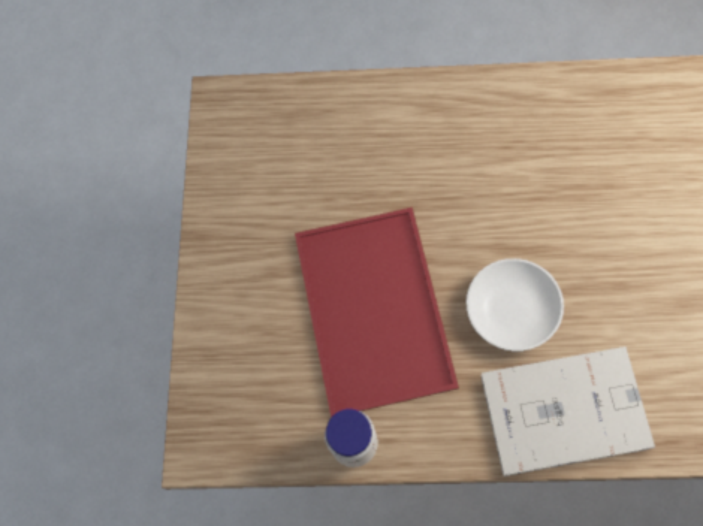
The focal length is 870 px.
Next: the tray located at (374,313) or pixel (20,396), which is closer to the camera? The tray located at (374,313)
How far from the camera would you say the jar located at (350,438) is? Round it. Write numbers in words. One hundred twenty-one centimetres
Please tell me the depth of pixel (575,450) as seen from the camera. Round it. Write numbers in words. One hundred twenty-seven centimetres
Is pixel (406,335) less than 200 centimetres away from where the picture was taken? Yes
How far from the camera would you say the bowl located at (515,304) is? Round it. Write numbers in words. One hundred thirty-seven centimetres
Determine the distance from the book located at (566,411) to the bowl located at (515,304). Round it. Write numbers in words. Eighteen centimetres
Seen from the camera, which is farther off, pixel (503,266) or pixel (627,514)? Pixel (627,514)
